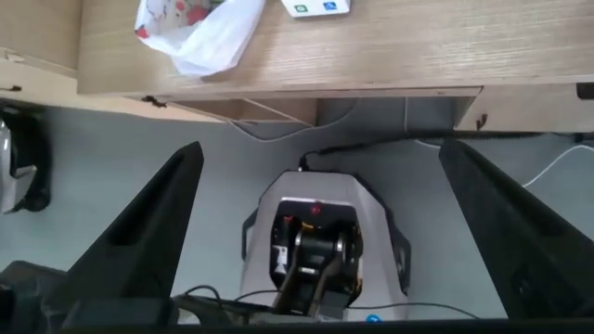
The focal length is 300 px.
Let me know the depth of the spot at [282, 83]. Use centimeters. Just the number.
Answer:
46.6
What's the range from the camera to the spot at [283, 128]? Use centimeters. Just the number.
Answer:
122.9
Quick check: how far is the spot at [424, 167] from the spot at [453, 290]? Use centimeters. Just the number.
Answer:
42.4
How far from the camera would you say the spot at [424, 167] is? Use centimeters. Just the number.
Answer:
105.0
